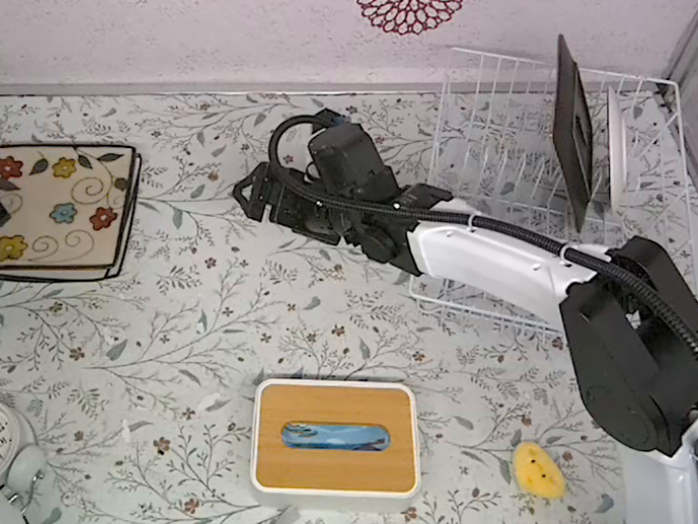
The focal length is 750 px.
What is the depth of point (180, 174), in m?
1.123
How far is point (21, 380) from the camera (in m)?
0.926
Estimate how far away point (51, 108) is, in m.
1.211
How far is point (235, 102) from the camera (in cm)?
122.9
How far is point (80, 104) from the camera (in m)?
1.210
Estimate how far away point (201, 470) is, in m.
0.856
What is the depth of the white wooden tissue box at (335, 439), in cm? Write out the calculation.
Actual span ≈ 18.5 cm
Endpoints: (250, 439), (420, 439)
Span in pixels = 420 − 250 = 170 px
Depth = focal length × actual span ÷ span in pixels = 750 × 18.5 ÷ 170 = 81.6 cm
